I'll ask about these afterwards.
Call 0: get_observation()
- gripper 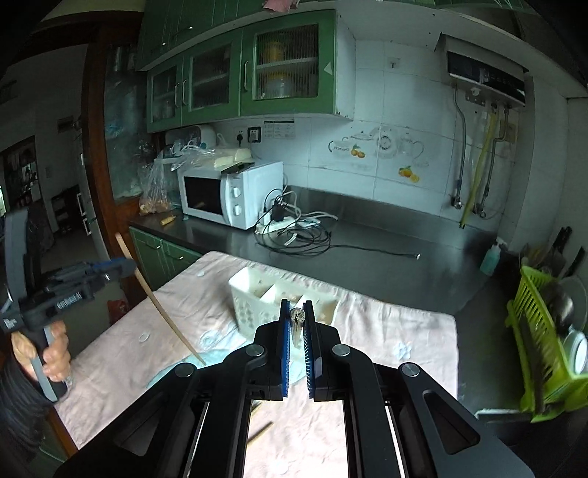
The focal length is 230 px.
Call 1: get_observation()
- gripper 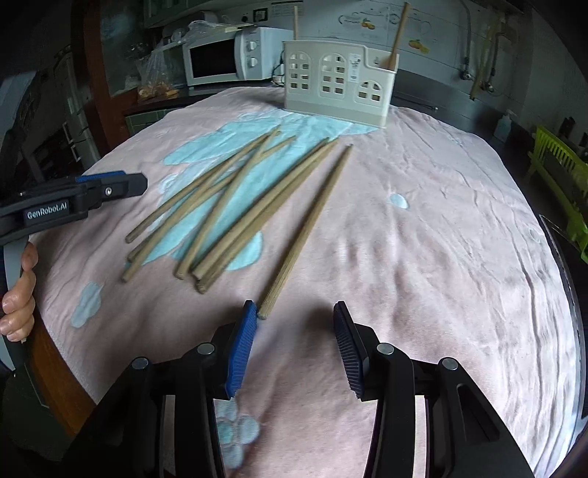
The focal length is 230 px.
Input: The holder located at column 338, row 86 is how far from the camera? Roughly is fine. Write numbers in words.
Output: two hundred ninety-four millimetres
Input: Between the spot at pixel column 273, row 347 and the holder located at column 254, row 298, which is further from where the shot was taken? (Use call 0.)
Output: the holder located at column 254, row 298
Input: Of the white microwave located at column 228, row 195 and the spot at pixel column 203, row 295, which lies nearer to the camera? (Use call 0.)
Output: the spot at pixel column 203, row 295
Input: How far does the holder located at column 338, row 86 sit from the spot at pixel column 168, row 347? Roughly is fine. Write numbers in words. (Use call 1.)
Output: four hundred millimetres
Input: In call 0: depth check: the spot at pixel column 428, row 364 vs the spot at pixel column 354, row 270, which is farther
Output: the spot at pixel column 354, row 270
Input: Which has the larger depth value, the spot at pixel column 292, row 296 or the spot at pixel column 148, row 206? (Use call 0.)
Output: the spot at pixel column 148, row 206
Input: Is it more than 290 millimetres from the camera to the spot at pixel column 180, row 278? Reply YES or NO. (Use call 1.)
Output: NO
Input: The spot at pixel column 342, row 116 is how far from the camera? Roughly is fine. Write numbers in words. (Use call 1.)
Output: three hundred thirty-two millimetres
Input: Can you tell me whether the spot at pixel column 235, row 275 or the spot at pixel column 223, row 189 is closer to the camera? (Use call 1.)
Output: the spot at pixel column 235, row 275
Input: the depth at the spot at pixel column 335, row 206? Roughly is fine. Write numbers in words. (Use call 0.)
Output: one thousand sixty-four millimetres
